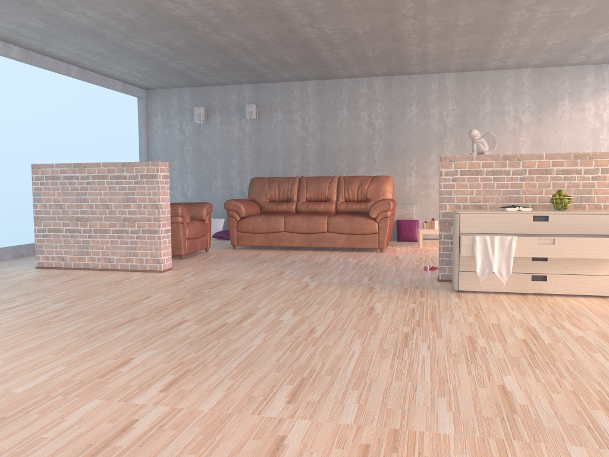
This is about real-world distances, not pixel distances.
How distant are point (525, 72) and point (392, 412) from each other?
22.8 ft

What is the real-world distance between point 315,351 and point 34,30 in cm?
493

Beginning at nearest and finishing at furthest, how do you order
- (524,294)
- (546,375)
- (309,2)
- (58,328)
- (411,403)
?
(411,403), (546,375), (58,328), (524,294), (309,2)

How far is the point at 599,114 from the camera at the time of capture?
24.1 ft

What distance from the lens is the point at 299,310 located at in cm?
344

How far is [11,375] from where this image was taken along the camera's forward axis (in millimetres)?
2266

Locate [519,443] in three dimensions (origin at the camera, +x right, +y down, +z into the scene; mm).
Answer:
(666, 666, 1635)

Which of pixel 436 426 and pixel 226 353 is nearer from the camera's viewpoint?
pixel 436 426

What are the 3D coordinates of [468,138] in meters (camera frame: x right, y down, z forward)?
(2.41, -1.33, 7.77)

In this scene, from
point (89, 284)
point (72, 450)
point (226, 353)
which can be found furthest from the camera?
point (89, 284)

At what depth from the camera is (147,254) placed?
16.6 ft

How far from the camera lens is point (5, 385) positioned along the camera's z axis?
2.16 meters

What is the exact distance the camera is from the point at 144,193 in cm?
502

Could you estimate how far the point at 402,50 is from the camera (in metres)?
6.49

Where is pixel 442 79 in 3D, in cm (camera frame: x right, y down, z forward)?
(204, -220, 779)

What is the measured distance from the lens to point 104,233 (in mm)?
5151

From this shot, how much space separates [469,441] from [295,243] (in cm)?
510

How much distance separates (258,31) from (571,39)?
358 centimetres

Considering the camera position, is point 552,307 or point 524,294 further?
point 524,294

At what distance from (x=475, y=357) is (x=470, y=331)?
1.56 ft

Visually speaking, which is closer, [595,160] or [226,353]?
[226,353]

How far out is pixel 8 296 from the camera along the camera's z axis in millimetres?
3959

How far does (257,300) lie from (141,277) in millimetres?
1534
